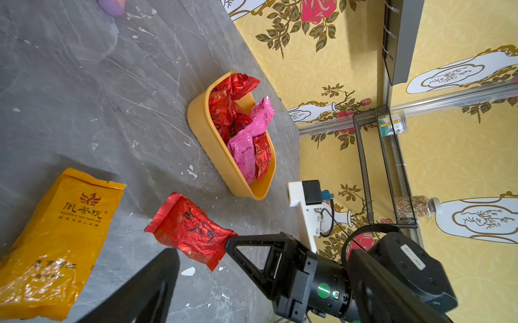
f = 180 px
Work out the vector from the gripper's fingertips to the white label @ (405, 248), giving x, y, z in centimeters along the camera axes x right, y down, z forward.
(14.7, 3.7, 8.7)
